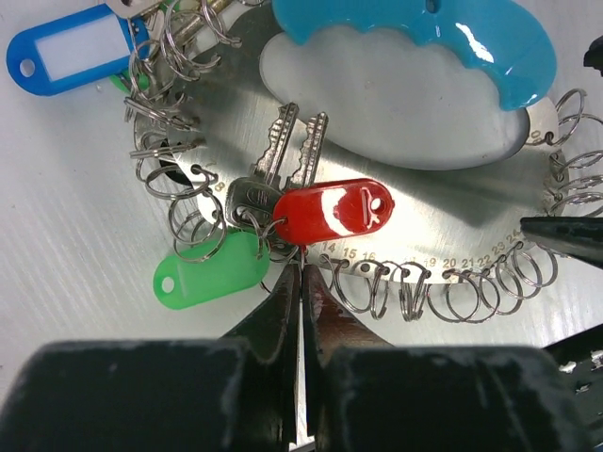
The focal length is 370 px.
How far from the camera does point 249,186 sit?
0.142m

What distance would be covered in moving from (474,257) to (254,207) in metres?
0.103

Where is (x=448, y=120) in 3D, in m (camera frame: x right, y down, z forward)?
(0.059, -0.044, 0.152)

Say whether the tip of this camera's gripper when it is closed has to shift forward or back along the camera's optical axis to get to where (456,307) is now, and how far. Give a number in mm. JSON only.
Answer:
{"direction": "forward", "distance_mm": 25}

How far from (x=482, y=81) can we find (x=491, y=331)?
0.117 m

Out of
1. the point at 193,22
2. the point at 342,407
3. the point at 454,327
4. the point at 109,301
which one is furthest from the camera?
the point at 454,327

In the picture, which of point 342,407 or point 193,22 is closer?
point 342,407

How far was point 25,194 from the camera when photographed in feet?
0.462

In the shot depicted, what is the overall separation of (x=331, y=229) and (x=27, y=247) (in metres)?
0.122

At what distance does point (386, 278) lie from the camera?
0.539 ft

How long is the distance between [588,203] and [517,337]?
72 mm

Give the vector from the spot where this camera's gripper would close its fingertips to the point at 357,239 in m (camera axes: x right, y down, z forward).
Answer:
(0.024, -0.013, 0.008)

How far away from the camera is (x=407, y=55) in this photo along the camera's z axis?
0.144 m

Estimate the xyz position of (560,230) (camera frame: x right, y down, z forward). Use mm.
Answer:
(66, 1, 95)

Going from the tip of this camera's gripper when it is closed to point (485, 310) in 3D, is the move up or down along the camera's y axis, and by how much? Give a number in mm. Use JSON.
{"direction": "down", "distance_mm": 22}

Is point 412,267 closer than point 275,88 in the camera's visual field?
No

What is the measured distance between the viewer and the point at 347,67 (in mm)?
143

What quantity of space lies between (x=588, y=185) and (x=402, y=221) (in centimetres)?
8.9

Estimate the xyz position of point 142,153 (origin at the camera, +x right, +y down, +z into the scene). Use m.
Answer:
(-0.063, -0.027, 0.139)

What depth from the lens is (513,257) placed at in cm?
17.1

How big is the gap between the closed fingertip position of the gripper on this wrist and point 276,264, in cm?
1.3

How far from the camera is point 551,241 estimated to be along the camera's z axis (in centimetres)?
10.0

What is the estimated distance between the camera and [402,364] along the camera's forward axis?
32 millimetres

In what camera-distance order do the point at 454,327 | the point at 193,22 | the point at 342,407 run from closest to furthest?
the point at 342,407, the point at 193,22, the point at 454,327

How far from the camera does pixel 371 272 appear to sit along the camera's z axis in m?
0.163

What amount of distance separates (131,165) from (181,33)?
2.08 inches

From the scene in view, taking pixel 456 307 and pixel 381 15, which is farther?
pixel 456 307
